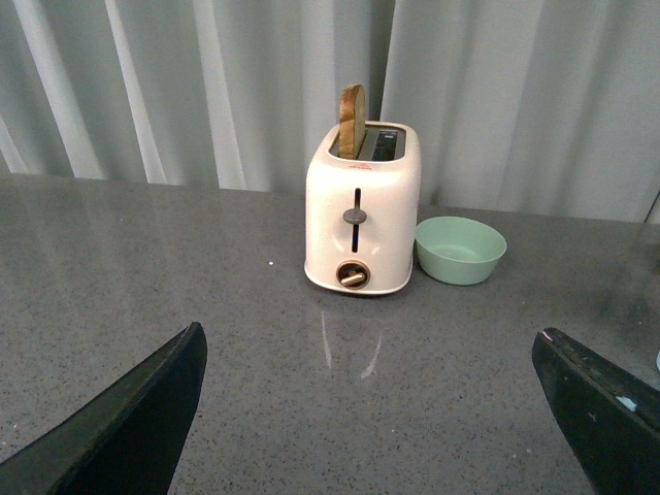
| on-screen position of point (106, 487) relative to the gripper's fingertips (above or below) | below |
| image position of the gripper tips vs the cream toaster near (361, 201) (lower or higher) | lower |
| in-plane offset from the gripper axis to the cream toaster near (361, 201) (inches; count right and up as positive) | (1, -4) |
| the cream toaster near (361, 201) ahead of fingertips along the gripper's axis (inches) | 13 |
